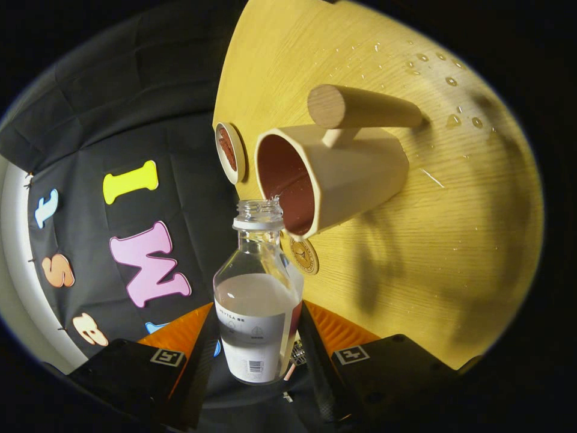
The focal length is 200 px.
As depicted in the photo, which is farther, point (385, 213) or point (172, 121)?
point (172, 121)

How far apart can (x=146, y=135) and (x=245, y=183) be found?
0.713 meters

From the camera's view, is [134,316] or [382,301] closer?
[382,301]

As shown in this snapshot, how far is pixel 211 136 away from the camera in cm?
83.7

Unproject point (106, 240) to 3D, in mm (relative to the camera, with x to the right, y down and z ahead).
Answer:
(-774, 109, 567)

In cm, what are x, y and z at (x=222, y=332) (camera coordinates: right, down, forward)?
(-4.3, 9.4, 11.0)

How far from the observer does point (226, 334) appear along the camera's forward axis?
107 millimetres

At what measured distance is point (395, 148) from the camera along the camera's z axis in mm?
134

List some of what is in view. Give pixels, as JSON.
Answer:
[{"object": "round wooden table", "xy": [472, 240]}, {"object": "black cloth wall", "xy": [142, 90]}]

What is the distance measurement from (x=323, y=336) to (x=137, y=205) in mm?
871

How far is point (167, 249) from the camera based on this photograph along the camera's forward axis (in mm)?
658

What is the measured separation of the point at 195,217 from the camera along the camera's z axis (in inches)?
28.53

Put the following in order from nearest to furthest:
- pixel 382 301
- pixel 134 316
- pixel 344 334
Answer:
1. pixel 344 334
2. pixel 382 301
3. pixel 134 316

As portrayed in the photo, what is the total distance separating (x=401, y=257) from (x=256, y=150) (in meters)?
0.183

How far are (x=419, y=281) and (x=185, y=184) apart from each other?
0.850m

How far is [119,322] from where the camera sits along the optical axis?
1.619ft

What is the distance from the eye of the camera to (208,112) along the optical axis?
2.867 feet

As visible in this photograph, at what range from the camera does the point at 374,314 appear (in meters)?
0.231
